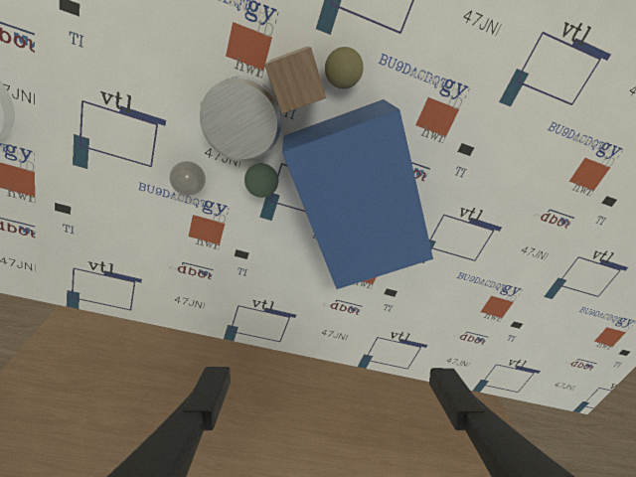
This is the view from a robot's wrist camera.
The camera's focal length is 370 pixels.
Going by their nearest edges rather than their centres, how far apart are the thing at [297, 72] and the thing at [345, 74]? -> Around 9 mm.
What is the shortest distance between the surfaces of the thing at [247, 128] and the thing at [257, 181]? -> Around 8 mm.
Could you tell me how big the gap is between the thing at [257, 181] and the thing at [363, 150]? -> Around 21 mm.
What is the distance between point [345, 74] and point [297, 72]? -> Around 79 mm.
